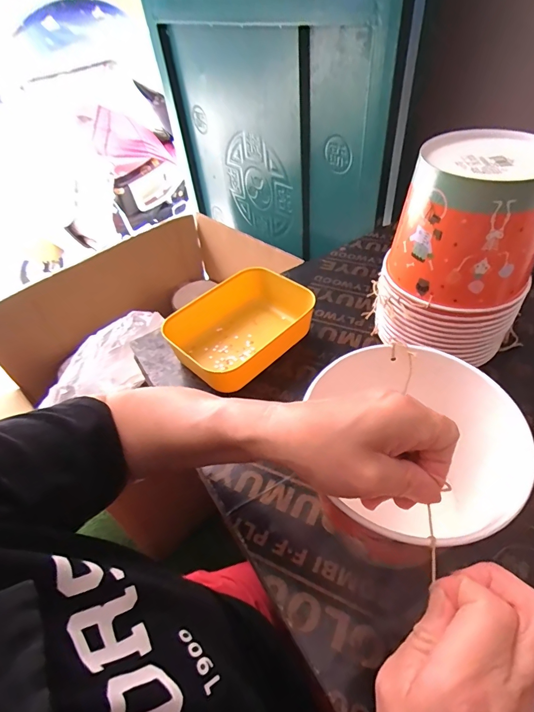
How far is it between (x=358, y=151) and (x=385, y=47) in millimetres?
158

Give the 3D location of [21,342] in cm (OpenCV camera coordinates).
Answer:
(-67.7, -3.8, 103.8)

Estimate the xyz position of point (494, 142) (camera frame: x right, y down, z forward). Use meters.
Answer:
(0.231, -0.217, 0.382)

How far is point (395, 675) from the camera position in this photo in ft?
0.653

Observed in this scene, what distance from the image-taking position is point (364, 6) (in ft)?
1.811

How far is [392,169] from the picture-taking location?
2.234 feet

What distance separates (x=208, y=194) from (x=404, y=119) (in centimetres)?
72.3

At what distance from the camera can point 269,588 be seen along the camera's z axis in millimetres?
338

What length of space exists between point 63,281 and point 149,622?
967mm

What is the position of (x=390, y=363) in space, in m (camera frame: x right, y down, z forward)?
(0.113, 0.007, 0.344)

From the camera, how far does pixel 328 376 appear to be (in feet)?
1.064

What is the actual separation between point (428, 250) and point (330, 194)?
0.474 metres

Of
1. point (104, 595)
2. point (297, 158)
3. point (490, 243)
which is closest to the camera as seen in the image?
point (104, 595)

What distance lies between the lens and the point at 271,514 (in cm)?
37.8

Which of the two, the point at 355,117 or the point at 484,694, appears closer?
the point at 484,694

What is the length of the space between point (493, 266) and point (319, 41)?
1.763 ft

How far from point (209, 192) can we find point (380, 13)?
0.752 metres

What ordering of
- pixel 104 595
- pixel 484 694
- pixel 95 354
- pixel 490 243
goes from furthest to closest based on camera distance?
pixel 95 354 > pixel 490 243 > pixel 104 595 > pixel 484 694

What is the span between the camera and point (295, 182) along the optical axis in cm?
86.2

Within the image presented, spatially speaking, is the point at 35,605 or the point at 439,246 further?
the point at 439,246

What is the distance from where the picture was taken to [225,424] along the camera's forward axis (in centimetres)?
25.7

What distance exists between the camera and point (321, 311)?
0.575m

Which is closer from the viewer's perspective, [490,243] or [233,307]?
[490,243]
